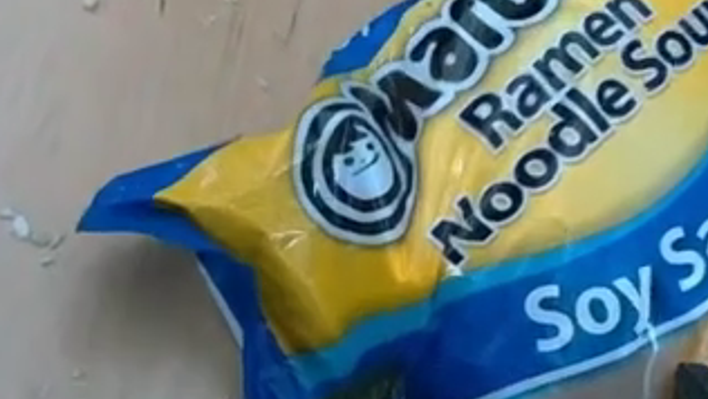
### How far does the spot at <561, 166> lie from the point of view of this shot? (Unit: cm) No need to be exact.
The z-distance from the camera to the spot at <561, 166> is 10 centimeters.

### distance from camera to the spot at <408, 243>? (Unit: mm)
The depth of the spot at <408, 243> is 102 millimeters.

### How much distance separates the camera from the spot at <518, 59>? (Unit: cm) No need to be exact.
The estimated depth of the spot at <518, 59> from the camera is 11 centimeters.

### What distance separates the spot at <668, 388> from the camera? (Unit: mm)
The spot at <668, 388> appears at a camera distance of 98 millimeters.

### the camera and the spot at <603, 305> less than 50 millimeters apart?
No.

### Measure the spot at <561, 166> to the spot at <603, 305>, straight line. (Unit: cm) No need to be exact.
The actual distance between the spot at <561, 166> and the spot at <603, 305> is close to 2 centimeters.

